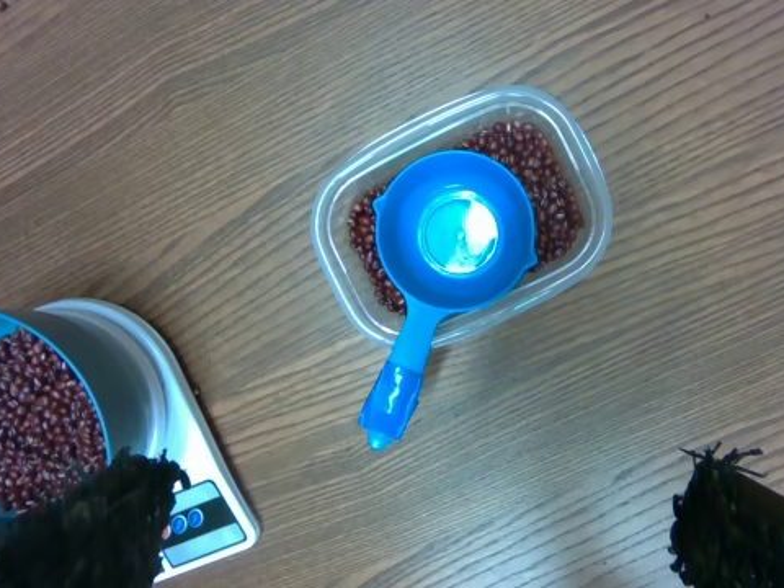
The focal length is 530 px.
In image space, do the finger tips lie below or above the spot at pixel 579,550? In the picture, the finger tips are above the spot at pixel 579,550.
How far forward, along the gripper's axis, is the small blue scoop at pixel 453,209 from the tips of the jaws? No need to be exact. 23 centimetres.
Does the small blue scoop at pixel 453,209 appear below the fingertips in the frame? No.
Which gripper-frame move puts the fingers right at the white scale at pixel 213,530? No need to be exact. 16 centimetres left / 25 centimetres down / 21 centimetres forward.
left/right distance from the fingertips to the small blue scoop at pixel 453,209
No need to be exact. 1 centimetre right.
